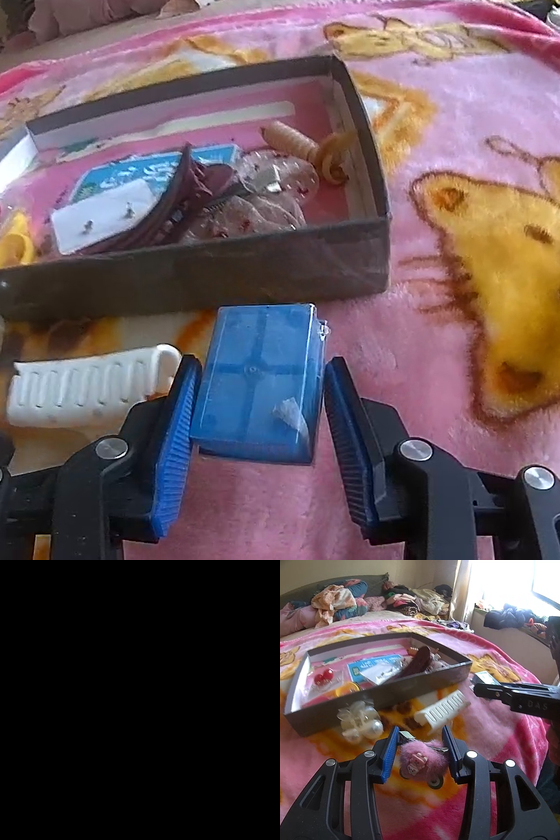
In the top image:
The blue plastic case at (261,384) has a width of 3.1 cm.
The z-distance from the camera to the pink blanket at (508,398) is 12.7 cm.
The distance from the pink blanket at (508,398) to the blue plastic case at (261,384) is 9.3 cm.
